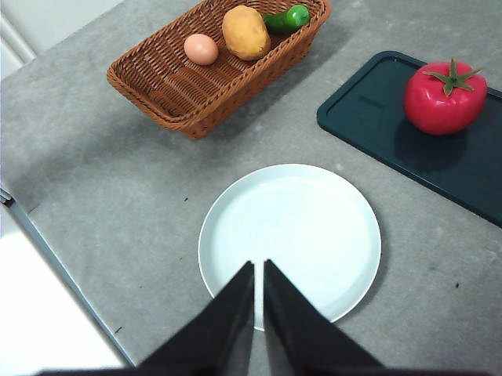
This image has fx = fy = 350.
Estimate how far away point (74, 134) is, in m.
0.536
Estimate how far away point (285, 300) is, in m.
0.091
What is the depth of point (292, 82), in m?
0.507
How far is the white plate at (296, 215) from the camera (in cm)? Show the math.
True size ≈ 18.3 cm
Edge pixels: (199, 255), (379, 234)
Apparent size = √((379 - 199)² + (255 - 234)²) = 181 px
Distance from the camera = focal length · true size / apparent size = 350 · 18.3 / 181 = 35.4 cm
